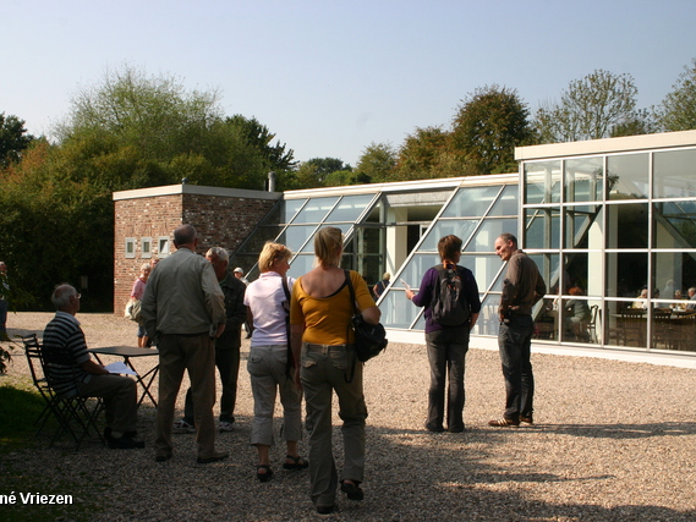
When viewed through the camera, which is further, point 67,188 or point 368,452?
point 67,188

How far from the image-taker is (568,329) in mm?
12877

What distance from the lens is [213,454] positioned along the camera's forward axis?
5517 millimetres

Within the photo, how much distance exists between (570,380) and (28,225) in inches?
845

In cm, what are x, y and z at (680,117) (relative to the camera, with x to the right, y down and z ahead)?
(1548, -666, 3395)

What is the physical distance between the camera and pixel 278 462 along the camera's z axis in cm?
552

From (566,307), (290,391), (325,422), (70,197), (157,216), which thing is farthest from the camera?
(70,197)

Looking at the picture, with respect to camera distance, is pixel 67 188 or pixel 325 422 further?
pixel 67 188

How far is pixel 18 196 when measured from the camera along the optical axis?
25.6 meters

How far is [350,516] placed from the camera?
14.2ft

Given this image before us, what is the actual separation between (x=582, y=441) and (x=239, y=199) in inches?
613

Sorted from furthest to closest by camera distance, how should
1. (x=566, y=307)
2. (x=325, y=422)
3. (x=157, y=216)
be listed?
(x=157, y=216) > (x=566, y=307) > (x=325, y=422)

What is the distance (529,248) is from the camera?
1355 centimetres

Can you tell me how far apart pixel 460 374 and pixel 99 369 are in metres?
3.08

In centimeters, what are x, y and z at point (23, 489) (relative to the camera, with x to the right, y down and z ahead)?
(-212, 149, 476)

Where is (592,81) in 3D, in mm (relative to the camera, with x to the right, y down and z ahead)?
(11362, -8351, 33873)

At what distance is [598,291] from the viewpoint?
12.6m

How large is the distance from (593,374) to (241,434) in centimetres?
613

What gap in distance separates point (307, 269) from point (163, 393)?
1308 centimetres

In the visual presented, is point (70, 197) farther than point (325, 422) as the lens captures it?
Yes

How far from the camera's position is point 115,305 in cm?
2144

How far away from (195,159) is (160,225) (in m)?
15.2

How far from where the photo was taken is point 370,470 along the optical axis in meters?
5.31
